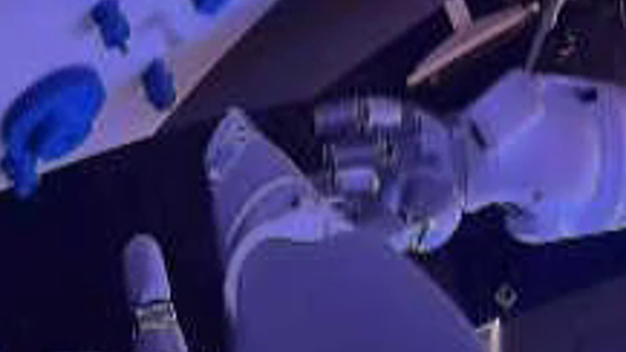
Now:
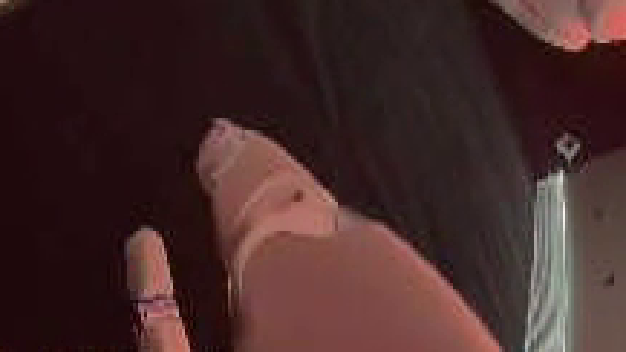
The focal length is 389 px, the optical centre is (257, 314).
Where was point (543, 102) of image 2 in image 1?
[484, 254]
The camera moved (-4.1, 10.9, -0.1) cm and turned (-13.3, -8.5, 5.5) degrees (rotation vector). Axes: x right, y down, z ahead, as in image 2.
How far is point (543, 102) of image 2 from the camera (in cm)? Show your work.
In image 1: (484, 254)
Lens distortion: too large to triangulate
Depth ≈ 213.3 cm
